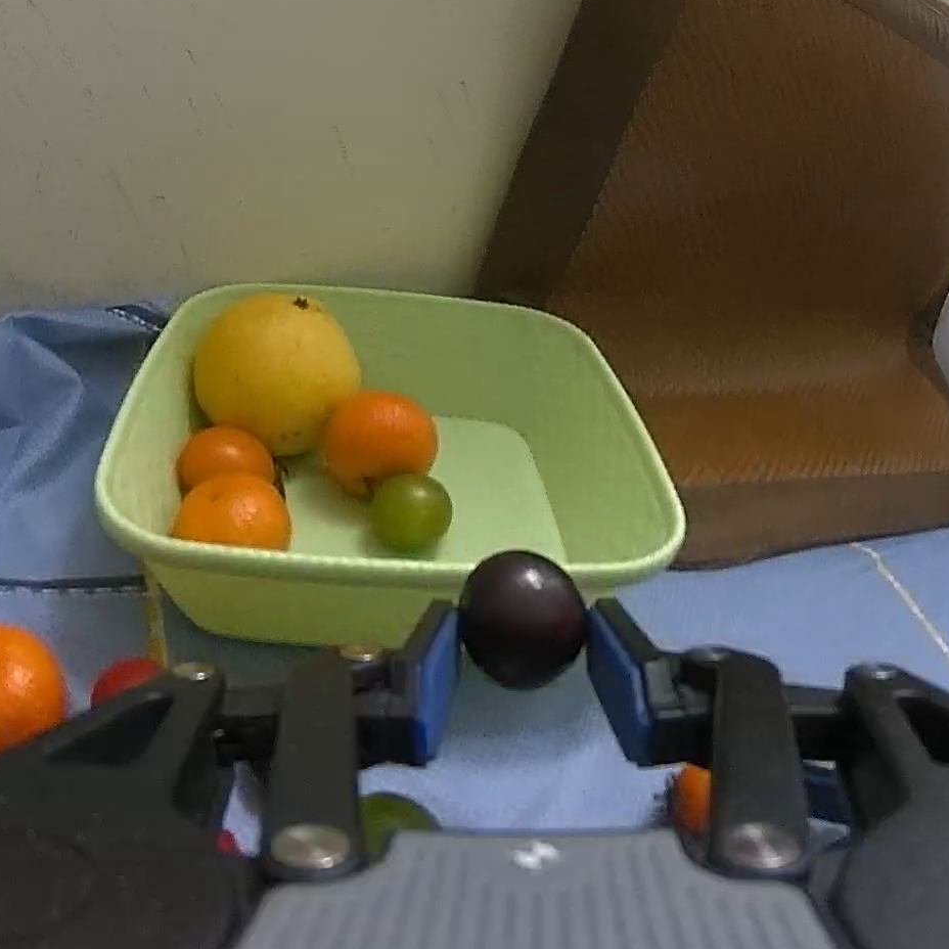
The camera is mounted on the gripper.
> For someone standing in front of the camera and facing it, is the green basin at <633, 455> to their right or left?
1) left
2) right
1)
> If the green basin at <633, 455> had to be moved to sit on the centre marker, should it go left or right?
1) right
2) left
2)
